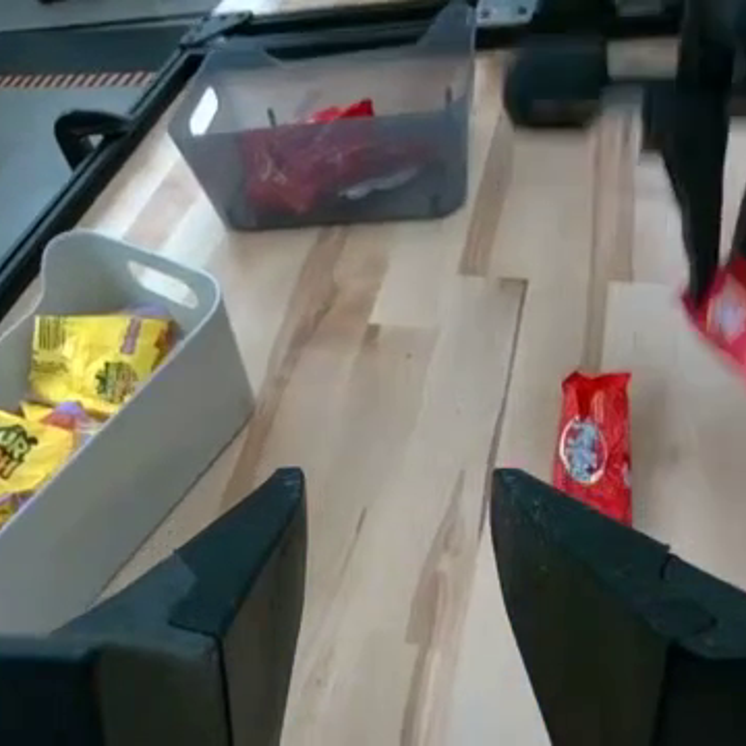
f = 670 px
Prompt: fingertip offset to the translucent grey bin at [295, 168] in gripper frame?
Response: Left: 40 mm / up: 36 mm / forward: 354 mm.

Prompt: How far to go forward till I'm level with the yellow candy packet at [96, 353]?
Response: 254 mm.

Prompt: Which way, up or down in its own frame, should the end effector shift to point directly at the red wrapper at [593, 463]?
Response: Down.

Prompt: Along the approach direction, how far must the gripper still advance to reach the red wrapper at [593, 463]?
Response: 168 mm.

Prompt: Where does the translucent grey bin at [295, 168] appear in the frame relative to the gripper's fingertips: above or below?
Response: Above.

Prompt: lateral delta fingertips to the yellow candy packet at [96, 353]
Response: Left: 145 mm.

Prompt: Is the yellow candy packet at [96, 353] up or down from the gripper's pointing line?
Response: Down.

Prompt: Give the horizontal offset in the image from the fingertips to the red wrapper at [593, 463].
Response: Right: 101 mm.

